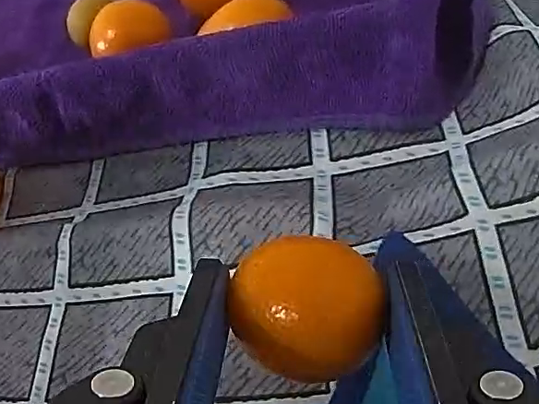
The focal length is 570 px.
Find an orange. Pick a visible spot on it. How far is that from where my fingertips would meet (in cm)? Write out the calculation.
Where the fingertips would meet: pixel (312, 290), depth ≈ 12.9 cm
Orange: pixel (305, 308), depth ≈ 10.2 cm
Forward = object depth − fingertip depth = 10.2 − 12.9 = -2.7 cm
Right of the fingertips ≈ -0.1 cm
Down from the fingertips ≈ -0.4 cm
Total distance = √(forward² + right² + down²) = √((-2.7)² + (-0.1)² + (-0.4)²) = 2.7 cm
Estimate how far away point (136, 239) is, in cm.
16.8
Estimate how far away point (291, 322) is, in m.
0.10
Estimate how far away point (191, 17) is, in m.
0.25
